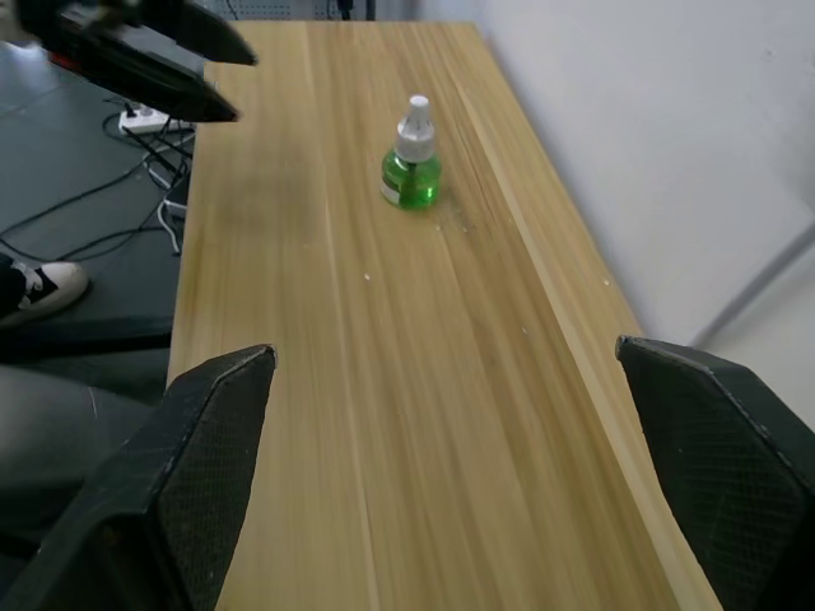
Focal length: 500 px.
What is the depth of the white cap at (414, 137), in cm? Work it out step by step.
True size: about 4.6 cm
Edge pixels: (414, 96), (414, 162)
Apparent size = 162 - 96 = 66 px
Distance = focal length * true size / apparent size = 500 * 4.6 / 66 = 34.8 cm
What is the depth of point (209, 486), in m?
0.070
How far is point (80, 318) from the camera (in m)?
1.000
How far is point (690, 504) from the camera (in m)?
0.078
